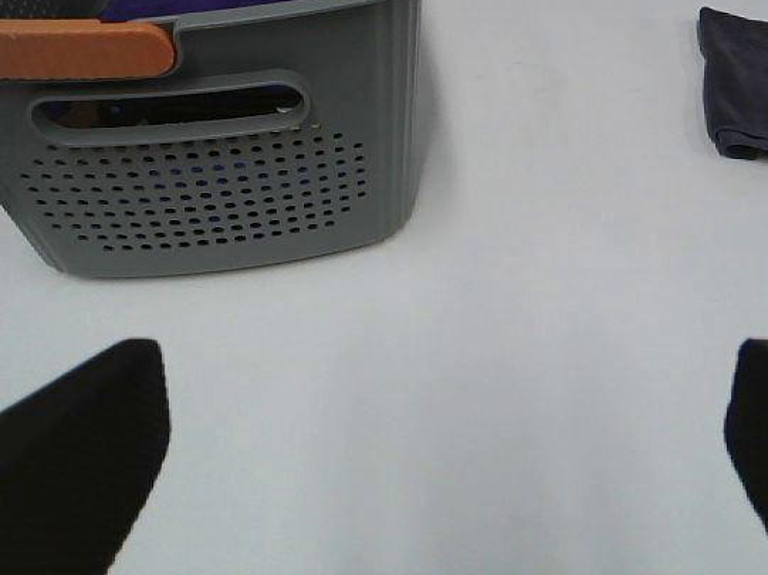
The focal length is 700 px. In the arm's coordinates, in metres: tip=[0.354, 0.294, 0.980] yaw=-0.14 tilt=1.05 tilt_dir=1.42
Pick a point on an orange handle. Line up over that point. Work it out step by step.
Orange handle: at (85, 48)
Spot straight below the gripper: below the image
Error right in the image ≈ -0.125 m
Error up in the image ≈ 0.145 m
Image right, in the arm's axes = (cos(yaw), sin(yaw)) = (cos(-0.14), sin(-0.14)) = (0.990, -0.140)
Image up, in the arm's axes = (-sin(yaw), cos(yaw)) = (0.140, 0.990)
Move = error right × image right + error up × image up = -0.125 × (0.990, -0.140) + 0.145 × (0.140, 0.990) = (-0.103, 0.161) m
Target = tip + move = (0.354, 0.294) + (-0.103, 0.161) = (0.251, 0.455) m
Length of the move = √((-0.103)² + 0.161²) = 0.191 m
Already lined up (within 0.02 m)? 0.191 ≥ 0.02, so no
